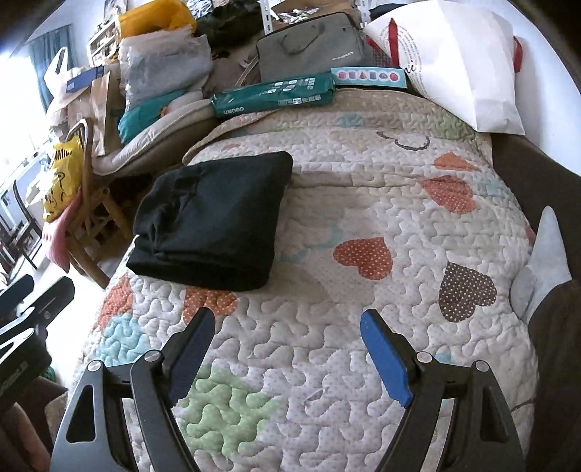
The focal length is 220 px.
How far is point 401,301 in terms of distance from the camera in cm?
18.9

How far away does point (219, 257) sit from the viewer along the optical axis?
0.19 meters

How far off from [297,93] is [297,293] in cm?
47.4

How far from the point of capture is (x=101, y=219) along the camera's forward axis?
2.425ft

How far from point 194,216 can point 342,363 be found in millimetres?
205

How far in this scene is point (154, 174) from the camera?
1.27 metres

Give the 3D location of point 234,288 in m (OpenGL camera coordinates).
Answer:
(-0.053, -0.038, -0.217)

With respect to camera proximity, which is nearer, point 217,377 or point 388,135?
point 217,377

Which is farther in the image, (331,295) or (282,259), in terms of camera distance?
(282,259)

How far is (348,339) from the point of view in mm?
176

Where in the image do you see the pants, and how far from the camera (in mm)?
(214, 222), 209 mm

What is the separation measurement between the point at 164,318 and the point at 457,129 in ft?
2.25

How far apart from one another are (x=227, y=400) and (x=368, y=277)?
173mm

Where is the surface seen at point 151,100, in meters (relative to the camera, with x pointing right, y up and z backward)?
(-0.440, 0.490, -0.506)

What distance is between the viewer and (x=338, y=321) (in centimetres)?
18.9

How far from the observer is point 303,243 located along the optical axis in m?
0.26

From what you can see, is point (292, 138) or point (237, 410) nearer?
point (237, 410)

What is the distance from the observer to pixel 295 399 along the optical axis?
0.475ft
